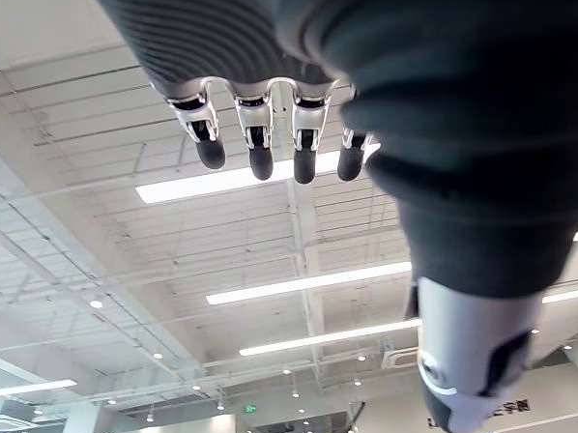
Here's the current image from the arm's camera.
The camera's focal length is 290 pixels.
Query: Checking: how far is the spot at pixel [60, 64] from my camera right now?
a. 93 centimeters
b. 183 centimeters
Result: b
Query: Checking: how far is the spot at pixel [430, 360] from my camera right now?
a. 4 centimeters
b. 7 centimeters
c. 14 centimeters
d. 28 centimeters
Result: b
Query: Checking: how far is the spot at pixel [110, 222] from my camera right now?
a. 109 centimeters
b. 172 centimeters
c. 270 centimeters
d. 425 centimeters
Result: c
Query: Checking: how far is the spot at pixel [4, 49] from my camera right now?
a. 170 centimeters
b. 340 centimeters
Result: a
